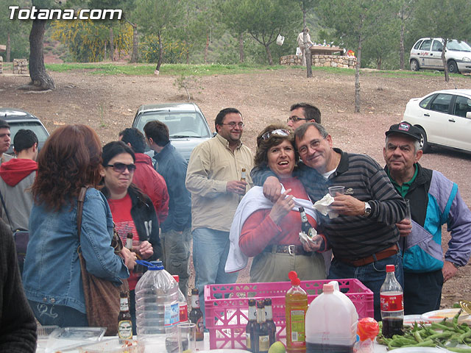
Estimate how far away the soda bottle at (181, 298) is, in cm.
318.0
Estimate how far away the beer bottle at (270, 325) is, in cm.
294.1
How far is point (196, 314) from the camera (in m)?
3.416
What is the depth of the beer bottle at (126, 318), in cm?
309.8
